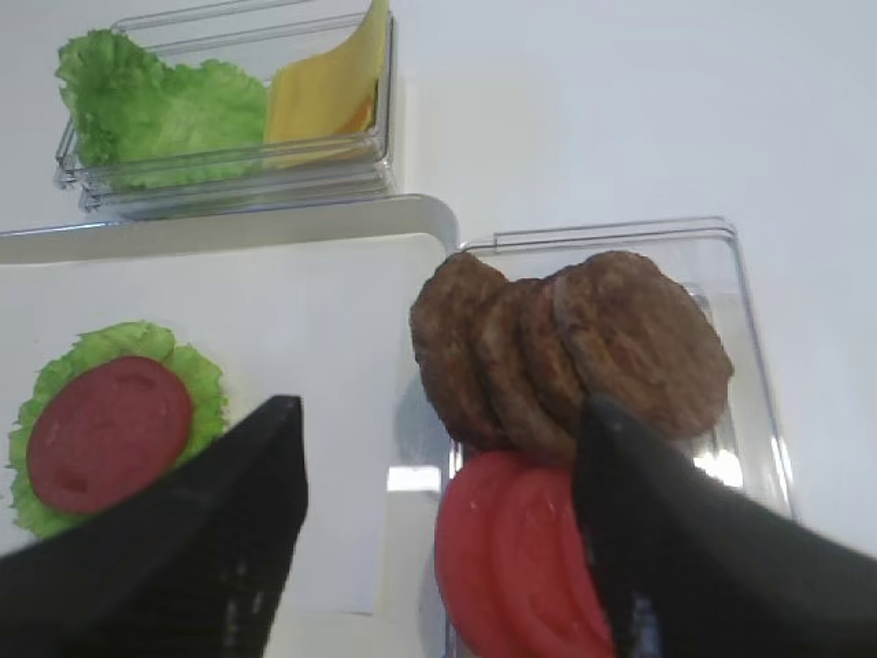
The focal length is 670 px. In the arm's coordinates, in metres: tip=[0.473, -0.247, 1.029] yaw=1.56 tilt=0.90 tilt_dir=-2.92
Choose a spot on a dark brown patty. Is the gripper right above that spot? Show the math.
Dark brown patty: at (640, 342)
Going straight down, the gripper lands at: (551, 564)
Offset right in the picture ≈ 0.046 m
Offset up in the picture ≈ 0.092 m
Picture right, in the arm's axes = (cos(yaw), sin(yaw)) = (cos(1.56), sin(1.56)) = (0.011, 1.000)
Picture up, in the arm's axes = (-sin(yaw), cos(yaw)) = (-1.000, 0.011)
Move = offset right × picture right + offset up × picture up = 0.046 × (0.011, 1.000) + 0.092 × (-1.000, 0.011) = (-0.091, 0.047) m
Goal = tip + move = (0.473, -0.247) + (-0.091, 0.047) = (0.382, -0.200) m
Length of the move = √((-0.091)² + 0.047²) = 0.102 m
Lined up (within 0.02 m)? 0.102 ≥ 0.02, so no
